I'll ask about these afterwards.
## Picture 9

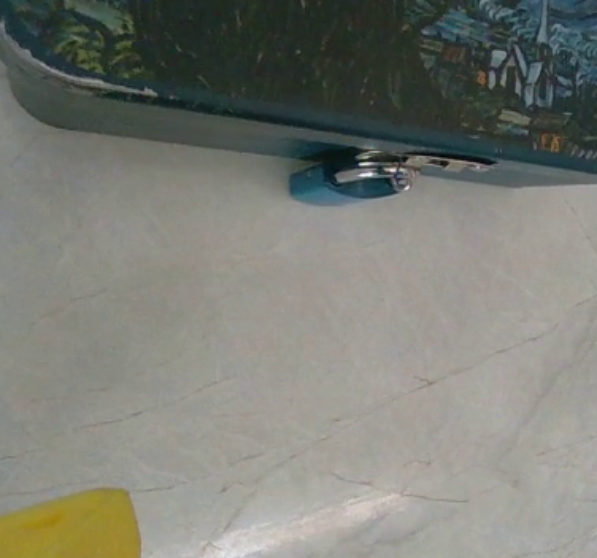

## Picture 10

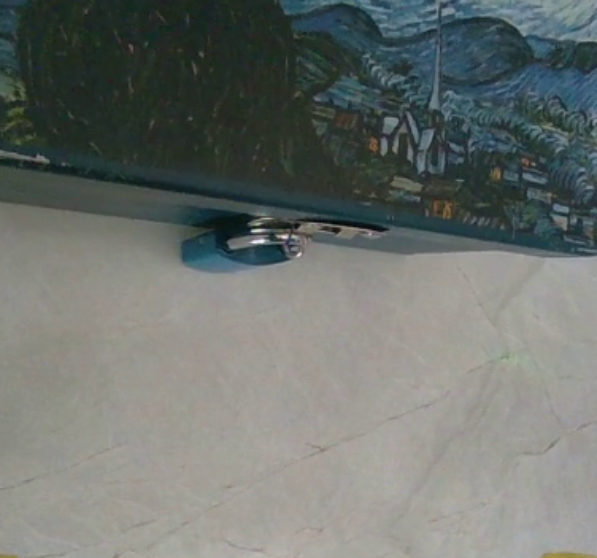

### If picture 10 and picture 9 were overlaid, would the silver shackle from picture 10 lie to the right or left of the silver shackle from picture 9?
left

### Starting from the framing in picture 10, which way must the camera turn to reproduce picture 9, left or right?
left

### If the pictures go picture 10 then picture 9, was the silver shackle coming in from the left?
yes

